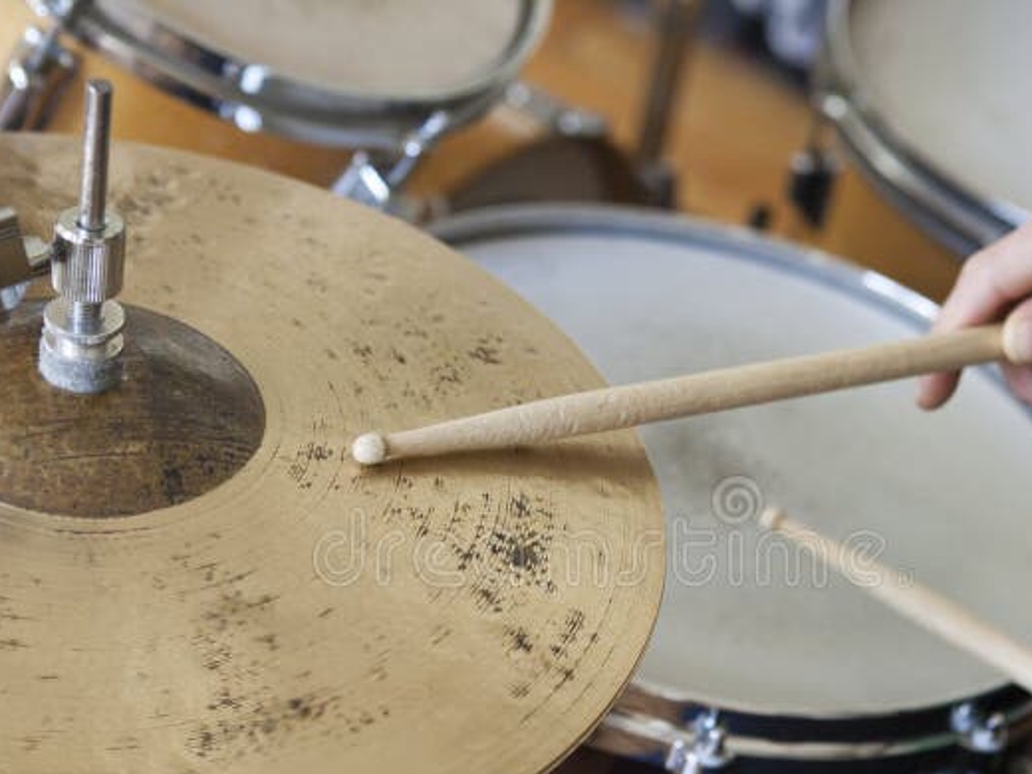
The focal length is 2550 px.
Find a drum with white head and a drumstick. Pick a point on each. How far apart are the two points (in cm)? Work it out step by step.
Drum with white head: at (826, 471), depth ~ 125.8 cm
Drumstick: at (687, 397), depth ~ 97.8 cm
Offset across the image ~ 8.0 cm
Depth offset = 125.8 - 97.8 = 28.0 cm
Straight-line distance = sqrt(offset across the image**2 + depth offset**2) = sqrt(8.0**2 + 28.0**2) = 29.1 cm
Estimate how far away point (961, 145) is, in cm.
152.5
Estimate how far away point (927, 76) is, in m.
1.588
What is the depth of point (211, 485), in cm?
92.2
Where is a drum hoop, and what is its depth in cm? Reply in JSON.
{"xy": [858, 288], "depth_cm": 139.5}
